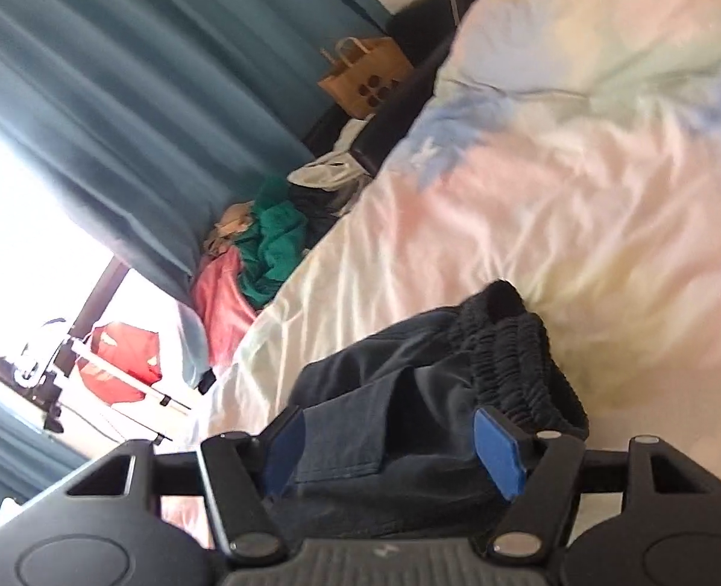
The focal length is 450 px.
Camera-to-spot at column 359, row 40 range?
approx. 58.0 in

I want to know how far the spot at column 16, row 184 is from the spot at column 611, row 312.
approx. 86.5 in

What's the camera's distance to the spot at column 611, row 312?
approx. 12.6 in

Depth of the spot at column 16, row 184 from the viewer?
approx. 60.8 in

How much extra depth does the spot at column 621, row 121 have over the spot at column 679, row 246?
approx. 4.6 in

The spot at column 696, row 366 to the spot at column 357, row 152, how far?
approx. 38.3 in

